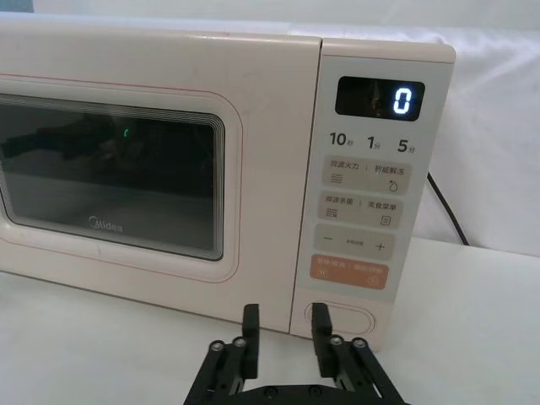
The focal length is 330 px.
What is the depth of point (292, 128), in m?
0.229
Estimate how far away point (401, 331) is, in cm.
32.9
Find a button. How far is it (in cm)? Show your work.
Position in the image: (380, 176)
Endpoints: (323, 169), (409, 179)
Size in pixels = √((409 − 323)² + (179 − 169)²) = 87 px
Physical size ≈ 5.9 cm
Distance = focal length × physical size / size in pixels = 330 × 5.9 / 87 = 22.4 cm
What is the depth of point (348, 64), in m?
0.207
